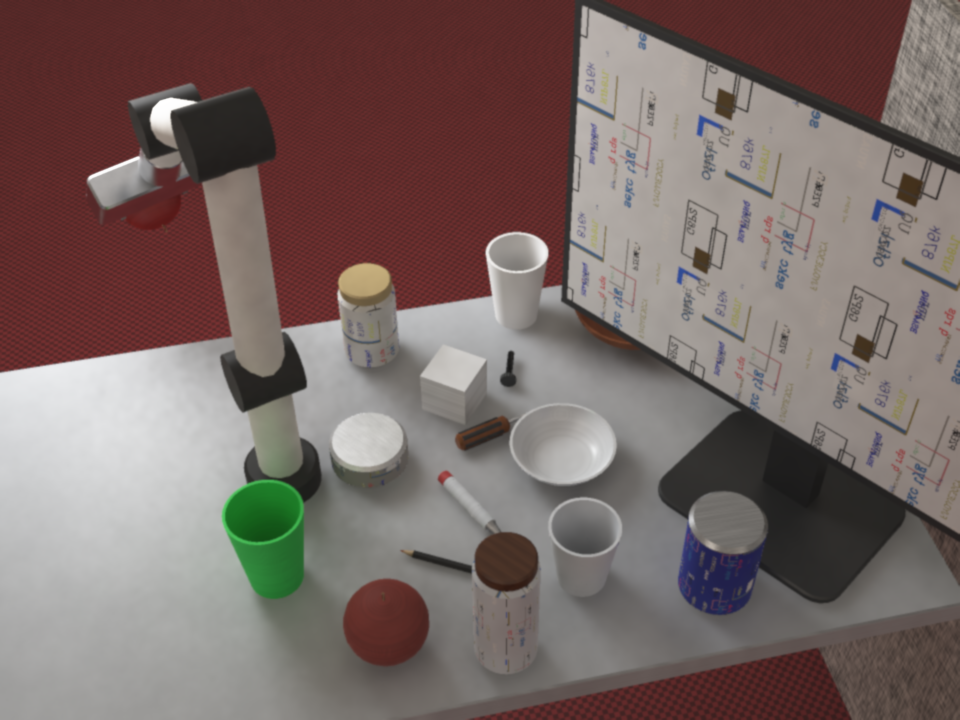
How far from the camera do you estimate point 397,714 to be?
3.782 feet

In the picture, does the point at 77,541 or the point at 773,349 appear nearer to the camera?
the point at 773,349

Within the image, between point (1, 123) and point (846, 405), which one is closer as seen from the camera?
point (846, 405)

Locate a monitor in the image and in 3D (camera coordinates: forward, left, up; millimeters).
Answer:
[772,286], at (1148, -270, 68)

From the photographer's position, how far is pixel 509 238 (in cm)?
148.3

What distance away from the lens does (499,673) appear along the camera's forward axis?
1174 mm

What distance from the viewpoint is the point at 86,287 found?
2604 millimetres

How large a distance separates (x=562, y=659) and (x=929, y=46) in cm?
77.9

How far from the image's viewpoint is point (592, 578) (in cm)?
121.1

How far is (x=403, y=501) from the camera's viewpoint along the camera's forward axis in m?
1.328

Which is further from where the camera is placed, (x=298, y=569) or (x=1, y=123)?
(x=1, y=123)

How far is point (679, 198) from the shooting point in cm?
117.1

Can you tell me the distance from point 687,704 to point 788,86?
1.175 metres

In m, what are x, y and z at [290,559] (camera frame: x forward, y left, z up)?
(1.200, 0.183, -0.193)

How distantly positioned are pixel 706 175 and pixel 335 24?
239.6 cm

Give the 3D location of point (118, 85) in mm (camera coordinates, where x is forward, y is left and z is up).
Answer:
(3139, 913, 694)

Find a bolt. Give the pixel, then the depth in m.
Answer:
[509,376], 1.431 m

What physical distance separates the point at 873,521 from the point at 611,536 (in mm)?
286

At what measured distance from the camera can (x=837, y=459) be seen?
121.2 cm
